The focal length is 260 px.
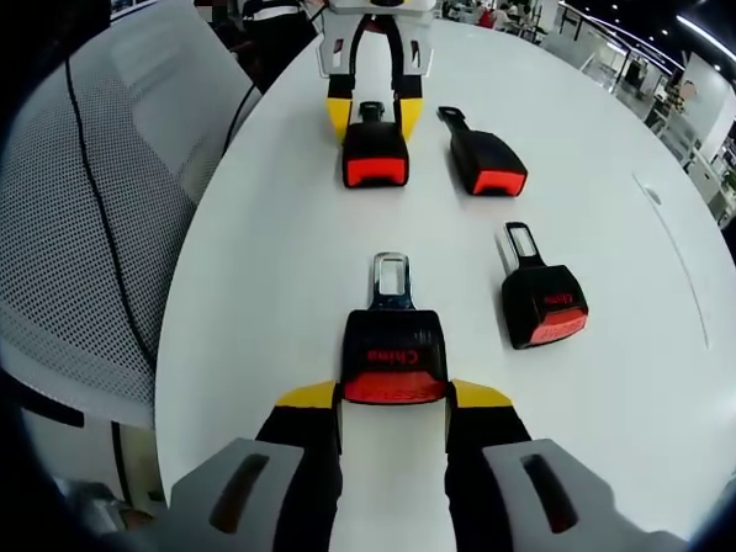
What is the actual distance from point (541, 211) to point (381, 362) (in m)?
0.20

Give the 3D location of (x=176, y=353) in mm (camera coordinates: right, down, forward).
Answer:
(-132, 52, 139)

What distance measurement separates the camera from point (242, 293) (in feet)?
0.53

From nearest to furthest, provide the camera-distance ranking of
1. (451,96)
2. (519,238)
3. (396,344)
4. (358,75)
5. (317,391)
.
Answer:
1. (317,391)
2. (396,344)
3. (519,238)
4. (451,96)
5. (358,75)

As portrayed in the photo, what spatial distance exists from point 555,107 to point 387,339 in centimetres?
51.1

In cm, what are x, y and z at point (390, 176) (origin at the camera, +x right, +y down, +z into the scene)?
(1.6, -7.5, 18.9)

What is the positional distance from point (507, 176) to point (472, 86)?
0.28m

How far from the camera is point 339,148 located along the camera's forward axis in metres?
0.23

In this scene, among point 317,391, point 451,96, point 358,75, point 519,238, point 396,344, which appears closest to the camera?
point 317,391

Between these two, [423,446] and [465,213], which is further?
[465,213]

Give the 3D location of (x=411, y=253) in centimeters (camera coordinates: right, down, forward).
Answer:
(2.9, -1.5, 17.3)

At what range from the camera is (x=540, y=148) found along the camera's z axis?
9.61 inches

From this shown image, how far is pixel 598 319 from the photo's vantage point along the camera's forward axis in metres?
0.14

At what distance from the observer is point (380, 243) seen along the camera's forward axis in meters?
0.18

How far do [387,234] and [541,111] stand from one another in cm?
38.1

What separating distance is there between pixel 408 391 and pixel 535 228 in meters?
0.17

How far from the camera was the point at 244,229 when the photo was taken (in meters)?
0.19

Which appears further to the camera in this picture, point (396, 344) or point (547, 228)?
point (547, 228)

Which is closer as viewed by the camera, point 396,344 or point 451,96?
point 396,344

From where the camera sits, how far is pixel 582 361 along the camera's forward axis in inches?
5.06

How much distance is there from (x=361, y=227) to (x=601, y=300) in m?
0.20

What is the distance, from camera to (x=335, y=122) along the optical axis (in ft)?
0.66

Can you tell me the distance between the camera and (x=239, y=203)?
202 mm
